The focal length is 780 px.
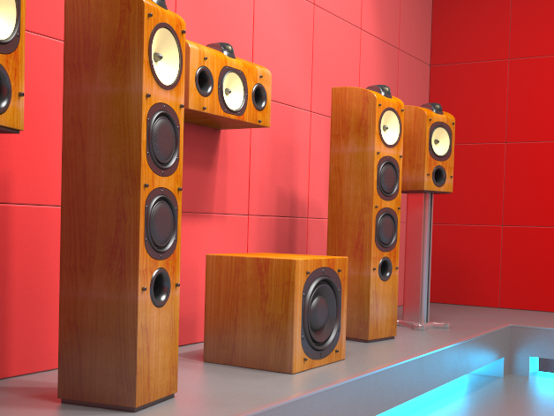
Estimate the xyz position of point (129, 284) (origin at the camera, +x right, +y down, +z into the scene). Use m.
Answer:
(-0.36, 0.19, 1.89)

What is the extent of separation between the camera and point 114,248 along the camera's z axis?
75.1 inches

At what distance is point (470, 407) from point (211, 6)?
6.17 feet

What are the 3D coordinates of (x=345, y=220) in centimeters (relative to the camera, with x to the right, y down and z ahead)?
(28, 5, 321)

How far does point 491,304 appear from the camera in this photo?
15.5 feet

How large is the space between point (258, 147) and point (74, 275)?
1518 mm

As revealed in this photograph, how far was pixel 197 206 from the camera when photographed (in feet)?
9.80

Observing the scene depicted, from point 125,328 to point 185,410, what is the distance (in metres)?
0.25

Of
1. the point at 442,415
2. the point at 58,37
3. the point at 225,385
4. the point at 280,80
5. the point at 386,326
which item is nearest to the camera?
the point at 225,385

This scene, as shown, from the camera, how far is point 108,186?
75.5 inches

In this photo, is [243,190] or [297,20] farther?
[297,20]

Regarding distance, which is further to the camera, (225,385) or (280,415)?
(225,385)

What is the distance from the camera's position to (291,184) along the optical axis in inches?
141

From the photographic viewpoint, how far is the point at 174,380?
6.70 feet

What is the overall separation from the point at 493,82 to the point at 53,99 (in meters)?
3.13

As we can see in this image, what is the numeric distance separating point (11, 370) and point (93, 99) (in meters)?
0.86

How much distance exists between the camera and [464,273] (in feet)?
15.8

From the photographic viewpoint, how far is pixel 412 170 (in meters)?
3.64

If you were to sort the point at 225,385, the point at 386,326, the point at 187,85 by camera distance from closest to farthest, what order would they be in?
1. the point at 225,385
2. the point at 187,85
3. the point at 386,326

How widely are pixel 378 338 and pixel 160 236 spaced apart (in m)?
1.48

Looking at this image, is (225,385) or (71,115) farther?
(225,385)

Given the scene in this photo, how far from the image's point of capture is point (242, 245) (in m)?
3.24

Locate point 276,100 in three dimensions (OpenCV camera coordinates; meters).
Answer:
(0.00, -0.47, 3.46)
